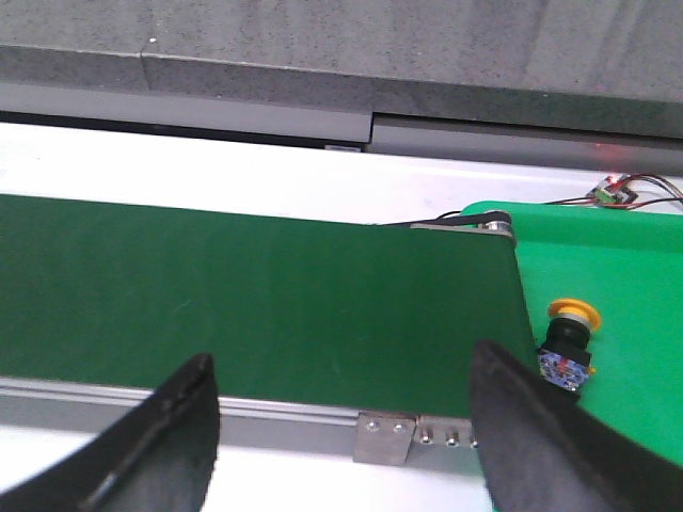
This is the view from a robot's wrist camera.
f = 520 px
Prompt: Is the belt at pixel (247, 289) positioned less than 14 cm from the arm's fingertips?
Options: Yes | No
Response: No

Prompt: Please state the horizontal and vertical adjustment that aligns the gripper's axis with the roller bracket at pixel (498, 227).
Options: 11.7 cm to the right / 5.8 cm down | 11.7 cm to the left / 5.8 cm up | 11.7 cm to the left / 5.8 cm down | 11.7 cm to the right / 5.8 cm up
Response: 11.7 cm to the right / 5.8 cm down

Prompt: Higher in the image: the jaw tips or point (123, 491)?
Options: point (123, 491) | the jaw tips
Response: the jaw tips

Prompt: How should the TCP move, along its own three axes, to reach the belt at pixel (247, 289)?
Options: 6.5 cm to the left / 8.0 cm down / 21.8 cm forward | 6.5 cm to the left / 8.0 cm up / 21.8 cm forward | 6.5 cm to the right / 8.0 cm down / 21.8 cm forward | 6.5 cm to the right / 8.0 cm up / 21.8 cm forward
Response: 6.5 cm to the left / 8.0 cm down / 21.8 cm forward

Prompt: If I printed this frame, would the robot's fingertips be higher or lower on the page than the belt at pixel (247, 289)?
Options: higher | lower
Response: lower

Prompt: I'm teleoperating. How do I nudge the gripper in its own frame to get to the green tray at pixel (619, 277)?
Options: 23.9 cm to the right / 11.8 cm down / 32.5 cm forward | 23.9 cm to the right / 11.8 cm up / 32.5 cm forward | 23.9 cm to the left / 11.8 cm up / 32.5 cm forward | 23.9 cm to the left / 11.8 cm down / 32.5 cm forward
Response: 23.9 cm to the right / 11.8 cm down / 32.5 cm forward

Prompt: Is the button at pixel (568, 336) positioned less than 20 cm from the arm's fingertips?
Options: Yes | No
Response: No

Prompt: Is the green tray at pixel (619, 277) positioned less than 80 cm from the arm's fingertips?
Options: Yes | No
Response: Yes

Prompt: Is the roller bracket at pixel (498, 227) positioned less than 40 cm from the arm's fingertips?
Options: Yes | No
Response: Yes

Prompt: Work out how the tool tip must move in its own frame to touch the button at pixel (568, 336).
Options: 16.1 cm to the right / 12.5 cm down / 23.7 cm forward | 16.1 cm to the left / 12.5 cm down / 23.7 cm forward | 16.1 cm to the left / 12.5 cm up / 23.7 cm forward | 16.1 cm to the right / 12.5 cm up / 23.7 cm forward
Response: 16.1 cm to the right / 12.5 cm down / 23.7 cm forward

